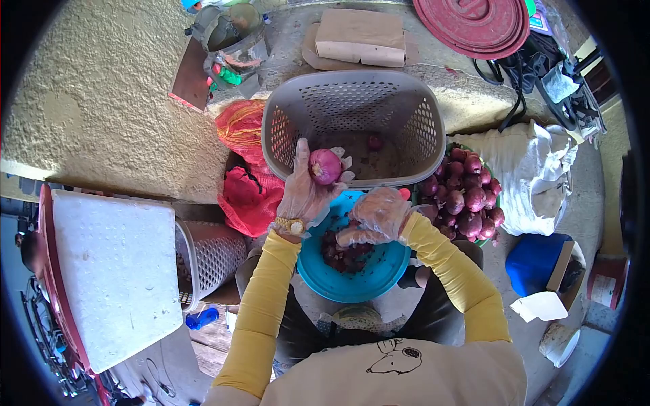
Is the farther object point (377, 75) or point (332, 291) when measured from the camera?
point (332, 291)

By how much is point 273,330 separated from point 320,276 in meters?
0.430

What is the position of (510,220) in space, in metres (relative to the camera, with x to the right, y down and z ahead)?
(0.730, 0.062, 0.535)

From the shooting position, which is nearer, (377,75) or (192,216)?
(377,75)

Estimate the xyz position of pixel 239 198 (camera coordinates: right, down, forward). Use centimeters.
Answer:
(-30.5, -1.9, 78.6)

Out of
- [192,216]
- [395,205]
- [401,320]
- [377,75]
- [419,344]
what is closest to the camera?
[419,344]

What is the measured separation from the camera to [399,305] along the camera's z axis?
75.4cm

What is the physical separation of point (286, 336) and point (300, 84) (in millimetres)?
617

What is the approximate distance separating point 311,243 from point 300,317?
1.251 feet

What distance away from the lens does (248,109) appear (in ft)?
1.911

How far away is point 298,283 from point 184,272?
529 mm

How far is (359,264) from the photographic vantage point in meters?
0.807

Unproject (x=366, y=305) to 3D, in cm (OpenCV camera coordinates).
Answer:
(20.6, 43.0, 79.8)

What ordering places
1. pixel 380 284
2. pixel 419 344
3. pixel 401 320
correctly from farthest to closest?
pixel 380 284, pixel 401 320, pixel 419 344

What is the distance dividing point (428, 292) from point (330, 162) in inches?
13.99

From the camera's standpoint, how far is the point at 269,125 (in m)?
0.507

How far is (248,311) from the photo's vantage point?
29.6cm

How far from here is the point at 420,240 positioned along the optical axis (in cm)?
31.5

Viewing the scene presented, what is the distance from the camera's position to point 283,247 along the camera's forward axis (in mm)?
321

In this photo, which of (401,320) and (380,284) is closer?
(401,320)

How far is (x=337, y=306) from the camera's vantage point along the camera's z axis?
0.838 meters

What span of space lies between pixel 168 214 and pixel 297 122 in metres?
0.496

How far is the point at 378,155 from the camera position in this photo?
0.822 m
